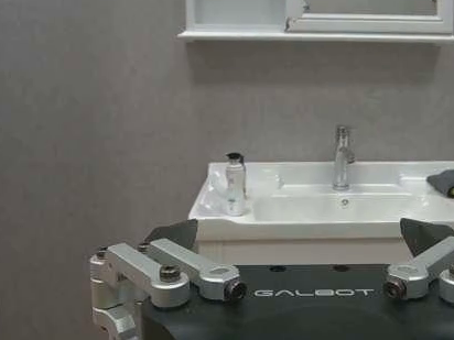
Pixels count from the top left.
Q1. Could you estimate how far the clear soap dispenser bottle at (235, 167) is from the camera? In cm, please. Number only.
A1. 99.3

